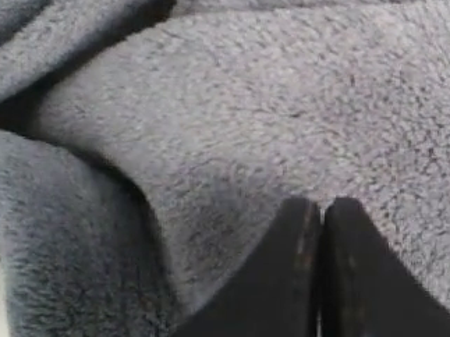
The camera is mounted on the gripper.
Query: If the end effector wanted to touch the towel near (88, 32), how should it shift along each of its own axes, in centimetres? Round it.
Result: 6cm to the left, 3cm up, 6cm forward.
